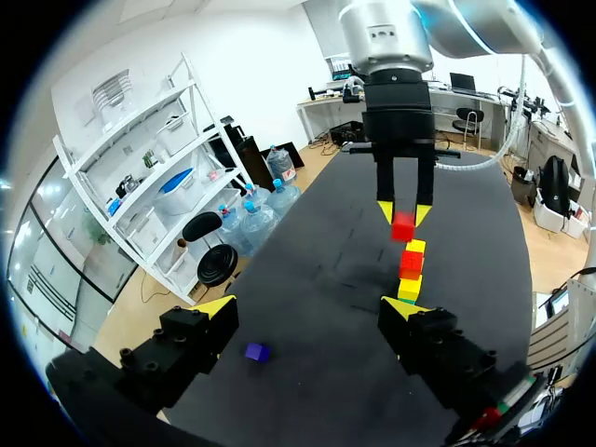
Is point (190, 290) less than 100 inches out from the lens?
Yep
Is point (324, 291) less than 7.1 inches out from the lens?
Nope
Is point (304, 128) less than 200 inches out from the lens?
Yep
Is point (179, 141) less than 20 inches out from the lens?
Nope
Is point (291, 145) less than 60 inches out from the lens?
Nope
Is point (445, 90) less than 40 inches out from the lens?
Nope
